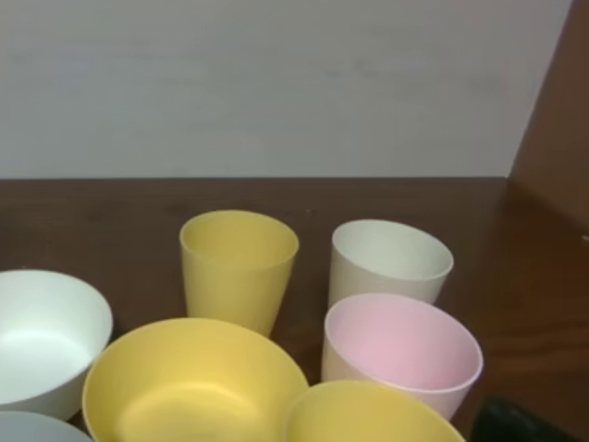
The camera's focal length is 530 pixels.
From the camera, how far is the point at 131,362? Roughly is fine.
0.30m

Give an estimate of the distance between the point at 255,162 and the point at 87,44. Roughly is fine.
0.23m

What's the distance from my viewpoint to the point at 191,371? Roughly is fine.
0.32m

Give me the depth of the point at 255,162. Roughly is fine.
0.64m

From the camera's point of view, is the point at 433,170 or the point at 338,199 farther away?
The point at 433,170

